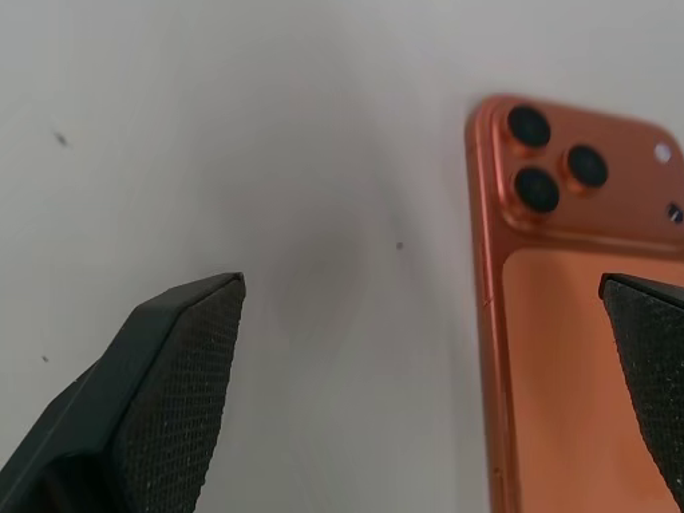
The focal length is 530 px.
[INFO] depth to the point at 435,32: 158 millimetres
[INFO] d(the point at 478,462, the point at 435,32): 122 millimetres
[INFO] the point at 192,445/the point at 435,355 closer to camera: the point at 192,445
